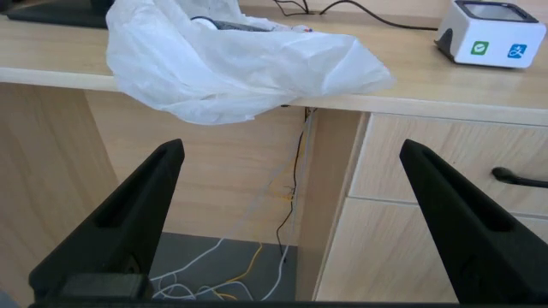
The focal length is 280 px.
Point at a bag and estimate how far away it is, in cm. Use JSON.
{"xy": [211, 75], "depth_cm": 23.9}
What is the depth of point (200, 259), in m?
1.133
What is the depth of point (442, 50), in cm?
42.8
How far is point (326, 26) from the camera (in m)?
0.517
